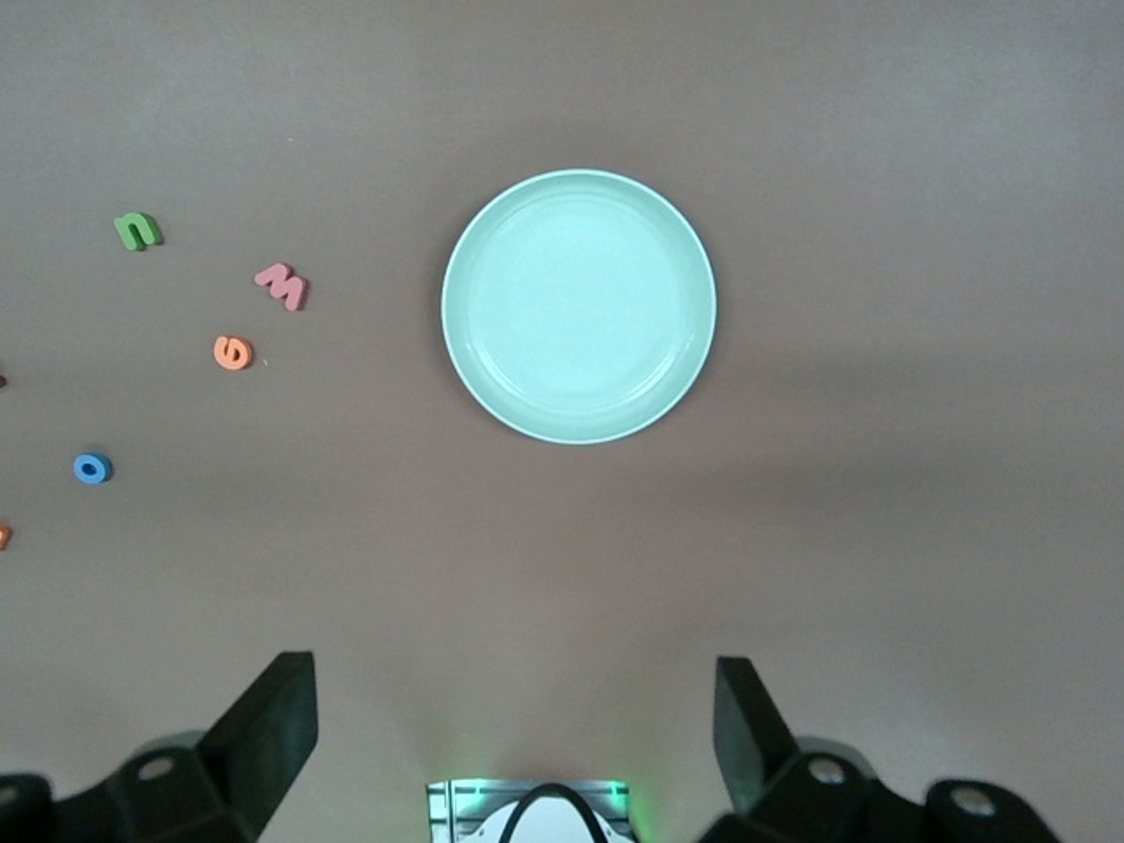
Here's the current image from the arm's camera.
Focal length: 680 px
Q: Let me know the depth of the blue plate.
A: Maybe 20.1 inches.
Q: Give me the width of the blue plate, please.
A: Roughly 7.8 inches.
